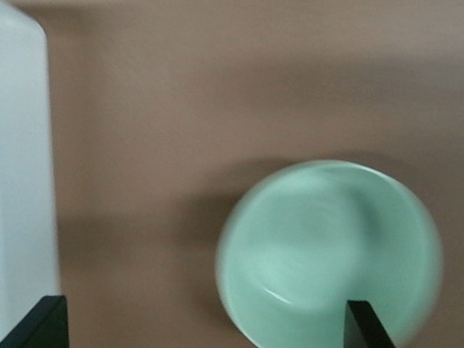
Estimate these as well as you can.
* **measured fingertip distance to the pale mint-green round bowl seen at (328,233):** 15.2 cm
